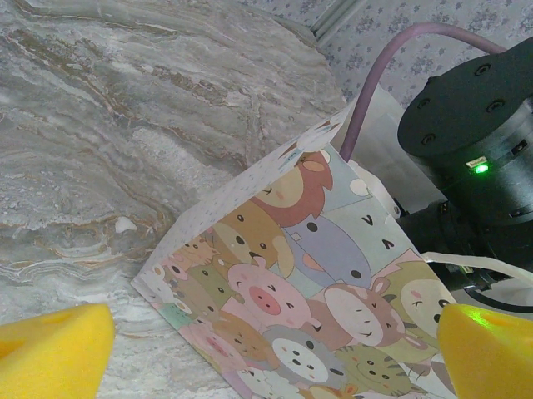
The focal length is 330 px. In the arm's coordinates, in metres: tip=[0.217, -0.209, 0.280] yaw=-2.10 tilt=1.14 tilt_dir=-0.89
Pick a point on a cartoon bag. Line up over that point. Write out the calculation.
Cartoon bag: pixel (289, 278)
Spot straight below the gripper: (84, 375)
Offset right in the image ≈ 0.070 m
Offset up in the image ≈ 0.049 m
Image right, in the arm's axes = (cos(yaw), sin(yaw)) = (cos(-2.10), sin(-2.10)) = (-0.505, -0.863)
Image up, in the arm's axes = (-sin(yaw), cos(yaw)) = (0.863, -0.505)
Move = offset right × image right + offset up × image up = 0.070 × (-0.505, -0.863) + 0.049 × (0.863, -0.505) = (0.007, -0.085) m
Goal = tip + move = (0.217, -0.209) + (0.007, -0.085) = (0.224, -0.294) m
Distance to move = √(0.007² + (-0.085)²) = 0.085 m
Lined up before the move (within 0.02 m)? 0.085 ≥ 0.02, so no
